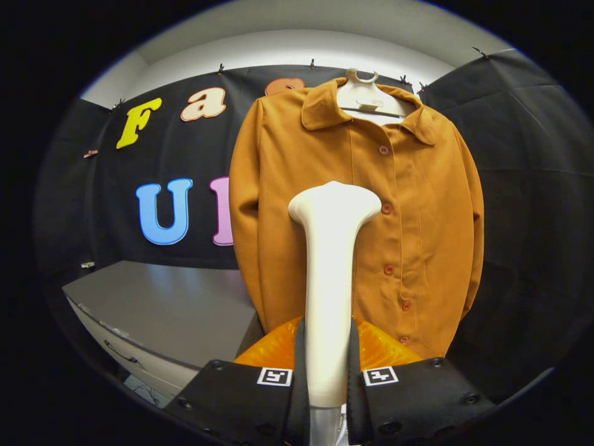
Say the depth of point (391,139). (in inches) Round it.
Roughly 10 in from the viewpoint.
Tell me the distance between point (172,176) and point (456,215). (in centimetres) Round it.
Close to 102 cm.
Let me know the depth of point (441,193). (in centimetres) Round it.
It's 27 cm away.
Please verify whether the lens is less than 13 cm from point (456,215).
no
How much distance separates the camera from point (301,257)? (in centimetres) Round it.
Roughly 27 cm from the viewpoint.
